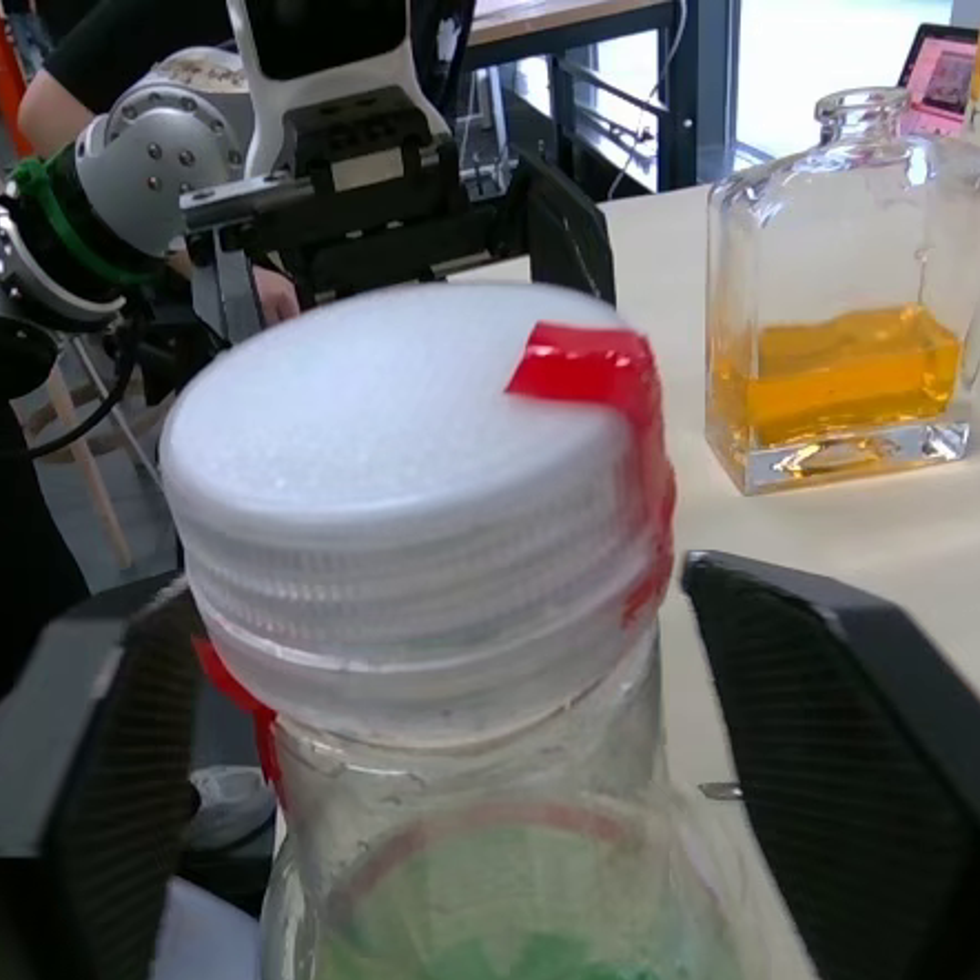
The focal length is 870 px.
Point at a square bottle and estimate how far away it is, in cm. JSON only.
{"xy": [856, 291], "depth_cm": 32.3}
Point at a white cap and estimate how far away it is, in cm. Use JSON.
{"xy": [413, 480], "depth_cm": 6.2}
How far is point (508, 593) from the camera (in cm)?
6.7
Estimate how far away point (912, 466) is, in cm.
36.1
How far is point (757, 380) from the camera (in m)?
0.343
